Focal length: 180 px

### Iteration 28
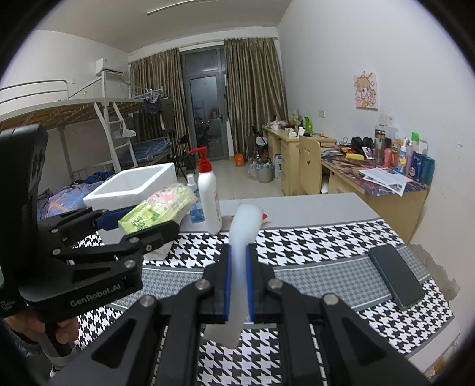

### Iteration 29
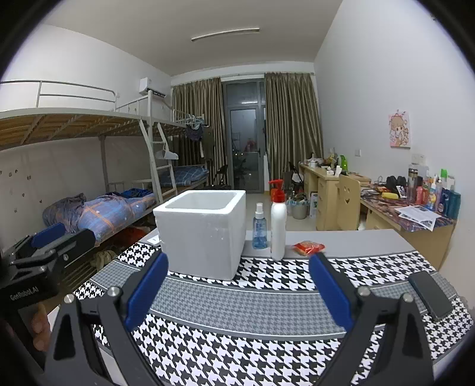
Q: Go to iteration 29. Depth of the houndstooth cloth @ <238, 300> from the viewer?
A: 32 cm.
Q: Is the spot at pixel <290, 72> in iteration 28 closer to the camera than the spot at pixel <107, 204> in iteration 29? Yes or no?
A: No.
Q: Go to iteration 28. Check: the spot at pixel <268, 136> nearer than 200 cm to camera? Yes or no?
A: No.
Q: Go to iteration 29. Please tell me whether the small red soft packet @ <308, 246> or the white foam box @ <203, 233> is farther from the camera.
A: The small red soft packet.
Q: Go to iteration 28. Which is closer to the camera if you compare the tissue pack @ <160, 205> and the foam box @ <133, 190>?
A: The tissue pack.
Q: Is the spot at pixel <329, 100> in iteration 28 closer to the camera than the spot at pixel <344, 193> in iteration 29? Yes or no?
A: No.
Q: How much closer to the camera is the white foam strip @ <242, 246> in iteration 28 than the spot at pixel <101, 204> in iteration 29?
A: 106 cm.
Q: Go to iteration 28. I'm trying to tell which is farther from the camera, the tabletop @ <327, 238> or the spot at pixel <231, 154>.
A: The spot at pixel <231, 154>.
